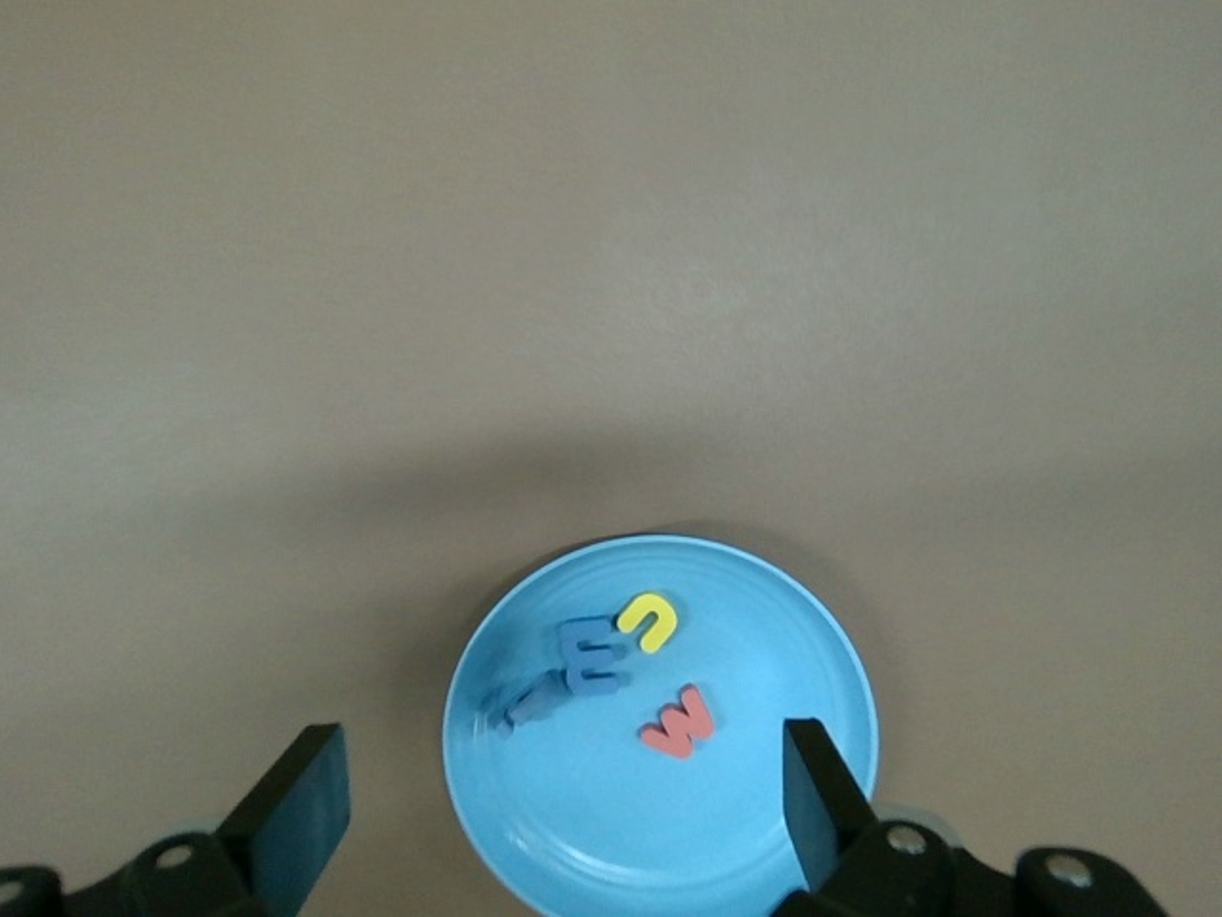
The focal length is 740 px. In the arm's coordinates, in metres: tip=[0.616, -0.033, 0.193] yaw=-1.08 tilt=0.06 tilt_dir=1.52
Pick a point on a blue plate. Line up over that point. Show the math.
Blue plate: pixel (596, 822)
Going straight down, the gripper lands at: (606, 559)
Error right in the image ~ -0.007 m
Error up in the image ~ -0.134 m
Image right, in the arm's axes = (cos(yaw), sin(yaw)) = (cos(-1.08), sin(-1.08)) = (0.471, -0.882)
Image up, in the arm's axes = (-sin(yaw), cos(yaw)) = (0.882, 0.471)
Move = error right * image right + error up * image up = -0.007 * (0.471, -0.882) + (-0.134) * (0.882, 0.471) = (-0.121, -0.057) m
New position = tip + move = (0.616, -0.033) + (-0.121, -0.057) = (0.495, -0.090) m
Distance to move = sqrt((-0.121)**2 + (-0.057)**2) = 0.134 m
Already lined up (within 0.02 m)? 0.134 >= 0.02, so no
